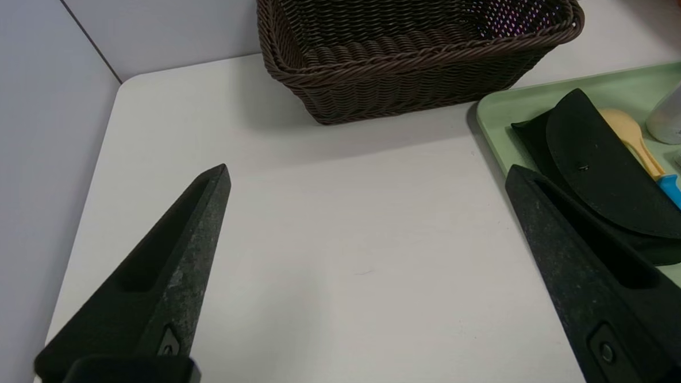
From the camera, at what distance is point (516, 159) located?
14.34 inches

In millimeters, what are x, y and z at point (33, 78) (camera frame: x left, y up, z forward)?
(299, 110, 352)

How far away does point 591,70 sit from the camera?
42.7 cm

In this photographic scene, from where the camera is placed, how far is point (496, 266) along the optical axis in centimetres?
31.3

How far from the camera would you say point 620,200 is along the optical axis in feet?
0.97

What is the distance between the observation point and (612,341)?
74 mm

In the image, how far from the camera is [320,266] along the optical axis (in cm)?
32.7

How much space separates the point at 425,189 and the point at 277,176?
150 millimetres

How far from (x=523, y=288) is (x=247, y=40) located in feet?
1.42

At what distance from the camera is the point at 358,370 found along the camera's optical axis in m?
0.28

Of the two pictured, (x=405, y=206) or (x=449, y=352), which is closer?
(x=449, y=352)

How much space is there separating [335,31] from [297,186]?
22.3 centimetres

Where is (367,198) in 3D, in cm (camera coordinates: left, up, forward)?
(-2.6, -0.7, 36.1)

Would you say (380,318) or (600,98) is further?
(600,98)

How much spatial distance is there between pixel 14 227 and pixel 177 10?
29.4 cm

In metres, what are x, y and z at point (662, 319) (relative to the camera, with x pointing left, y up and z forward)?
(-0.058, -0.023, 0.067)

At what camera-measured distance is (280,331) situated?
0.982 ft

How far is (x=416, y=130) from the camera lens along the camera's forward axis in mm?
402

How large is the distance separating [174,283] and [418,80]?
325 mm

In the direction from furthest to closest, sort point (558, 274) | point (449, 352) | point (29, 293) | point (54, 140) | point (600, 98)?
point (600, 98) → point (54, 140) → point (29, 293) → point (449, 352) → point (558, 274)

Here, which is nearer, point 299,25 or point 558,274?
point 558,274

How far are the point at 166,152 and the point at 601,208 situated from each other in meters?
0.43

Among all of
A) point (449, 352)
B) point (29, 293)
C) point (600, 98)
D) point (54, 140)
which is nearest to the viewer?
point (449, 352)
